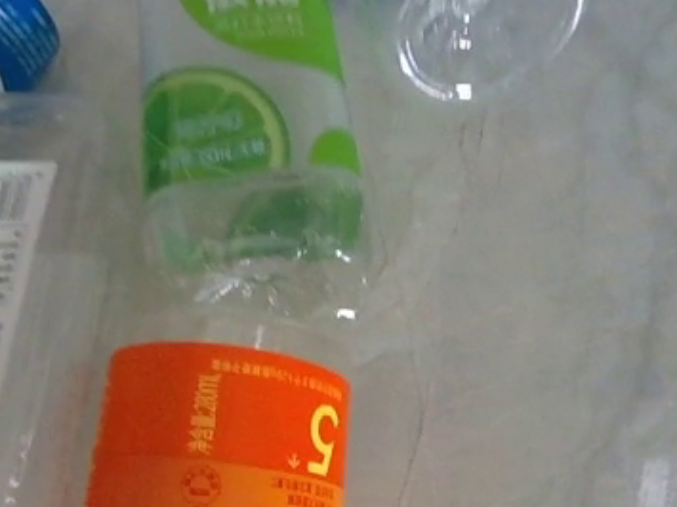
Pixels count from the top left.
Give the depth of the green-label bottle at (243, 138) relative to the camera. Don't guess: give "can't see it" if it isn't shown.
~18.5cm.
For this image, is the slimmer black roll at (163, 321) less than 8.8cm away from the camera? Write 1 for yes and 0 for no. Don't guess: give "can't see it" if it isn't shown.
can't see it
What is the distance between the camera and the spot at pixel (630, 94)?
~26.5cm.
